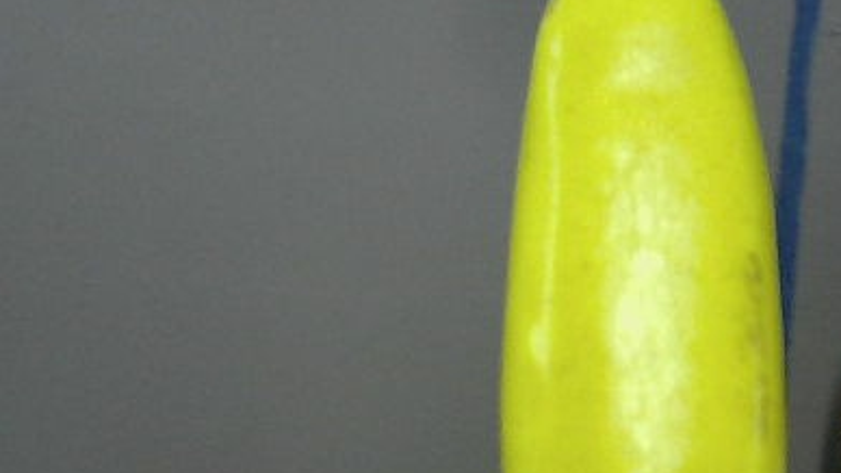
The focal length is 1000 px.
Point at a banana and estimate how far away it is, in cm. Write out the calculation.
Position in the image: (642, 387)
Endpoints: (506, 335), (781, 335)
Span in the image = 781 - 506 = 275 px
Real span ≈ 3.7 cm
Distance = focal length · real span / span in the image = 1000 · 3.7 / 275 = 13.5 cm
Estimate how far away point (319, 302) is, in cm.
44.3
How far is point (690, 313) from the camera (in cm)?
12.6
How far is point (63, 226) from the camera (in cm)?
47.7
